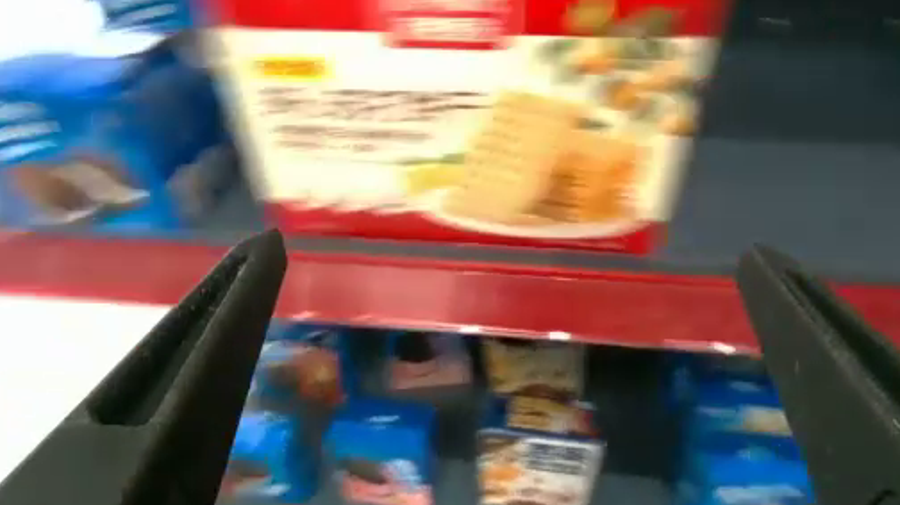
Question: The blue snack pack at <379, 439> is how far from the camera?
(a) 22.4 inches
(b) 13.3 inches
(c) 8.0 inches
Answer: a

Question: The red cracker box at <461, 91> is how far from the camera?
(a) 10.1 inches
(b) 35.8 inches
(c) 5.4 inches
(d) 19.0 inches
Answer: a

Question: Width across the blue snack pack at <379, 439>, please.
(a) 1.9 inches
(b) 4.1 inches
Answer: b

